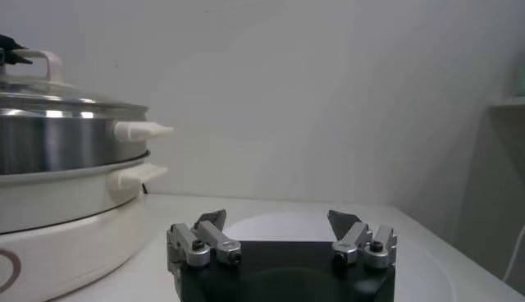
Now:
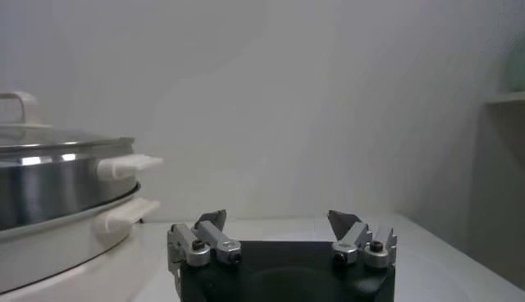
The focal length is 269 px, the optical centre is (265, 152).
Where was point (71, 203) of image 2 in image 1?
[87, 158]
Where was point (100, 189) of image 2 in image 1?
[115, 148]
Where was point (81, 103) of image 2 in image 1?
[95, 73]
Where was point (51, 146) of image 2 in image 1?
[74, 103]
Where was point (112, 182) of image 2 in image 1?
[127, 144]
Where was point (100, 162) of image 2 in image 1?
[117, 123]
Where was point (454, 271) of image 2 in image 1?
[439, 259]
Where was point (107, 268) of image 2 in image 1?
[116, 223]
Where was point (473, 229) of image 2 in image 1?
[464, 227]
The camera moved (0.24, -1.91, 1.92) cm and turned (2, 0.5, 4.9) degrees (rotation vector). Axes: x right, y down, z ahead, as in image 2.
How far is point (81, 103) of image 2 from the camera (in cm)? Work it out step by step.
Match in image 1: (95, 73)
Lens distortion: small
Corrected for the turn = (95, 73) rotated by (-2, -0.5, -4.9) degrees = (87, 97)
Disparity in x = 87 − 81 = 6 px, too small to triangulate
Depth ≈ 65.1 cm
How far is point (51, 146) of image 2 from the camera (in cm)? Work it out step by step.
Match in image 1: (74, 103)
Lens distortion: small
Corrected for the turn = (74, 103) rotated by (-2, -0.5, -4.9) degrees = (68, 129)
Disparity in x = 68 − 51 = 17 px
Pixels from centre = 68 − 265 = -197 px
Depth = (focal length × move right − pixels from centre × move ahead) / disparity = (269 × 0.24 − (-197) × 1.92) / 17 = (64.56 − (-378.24)) / 17 = 442.8 / 17 = 26.0 cm
